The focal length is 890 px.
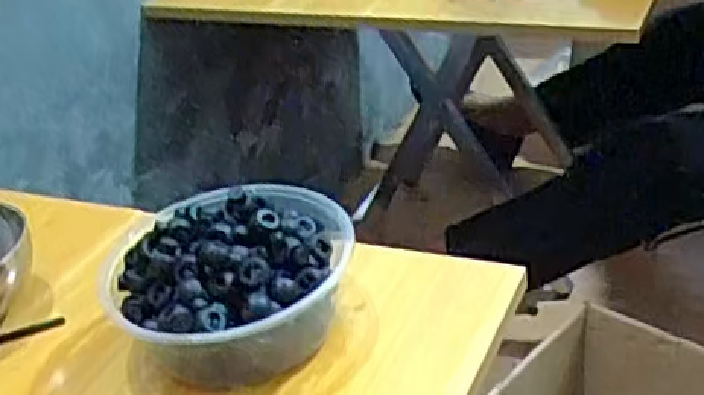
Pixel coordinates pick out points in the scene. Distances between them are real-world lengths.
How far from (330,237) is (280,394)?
103 millimetres

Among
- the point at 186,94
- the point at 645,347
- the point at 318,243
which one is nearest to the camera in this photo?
the point at 318,243

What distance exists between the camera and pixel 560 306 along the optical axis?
1.25m

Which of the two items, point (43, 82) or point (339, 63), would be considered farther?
point (339, 63)

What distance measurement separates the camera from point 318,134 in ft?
4.85

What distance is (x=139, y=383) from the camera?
0.51 metres

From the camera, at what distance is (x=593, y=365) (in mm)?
888

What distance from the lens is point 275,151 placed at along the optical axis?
4.518 feet

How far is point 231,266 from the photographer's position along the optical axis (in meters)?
0.48

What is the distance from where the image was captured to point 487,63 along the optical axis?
1.34 metres

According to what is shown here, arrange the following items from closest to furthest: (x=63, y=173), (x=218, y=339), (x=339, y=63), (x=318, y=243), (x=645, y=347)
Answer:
(x=218, y=339), (x=318, y=243), (x=645, y=347), (x=63, y=173), (x=339, y=63)

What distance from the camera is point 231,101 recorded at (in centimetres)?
122.9

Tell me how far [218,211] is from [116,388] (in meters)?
0.11

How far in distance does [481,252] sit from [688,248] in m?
0.35

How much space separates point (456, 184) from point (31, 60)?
2.870 feet

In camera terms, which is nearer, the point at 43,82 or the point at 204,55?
the point at 43,82

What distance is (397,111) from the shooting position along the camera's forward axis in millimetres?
1605

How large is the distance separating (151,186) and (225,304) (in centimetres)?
67.4

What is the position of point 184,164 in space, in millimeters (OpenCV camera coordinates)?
(-216, -42, 1166)

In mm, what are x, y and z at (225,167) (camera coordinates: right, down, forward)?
(-176, -41, 1258)

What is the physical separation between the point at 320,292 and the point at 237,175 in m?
0.83

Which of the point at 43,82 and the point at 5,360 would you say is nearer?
the point at 5,360

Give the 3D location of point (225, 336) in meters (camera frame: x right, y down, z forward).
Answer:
(-0.063, 0.070, 0.450)
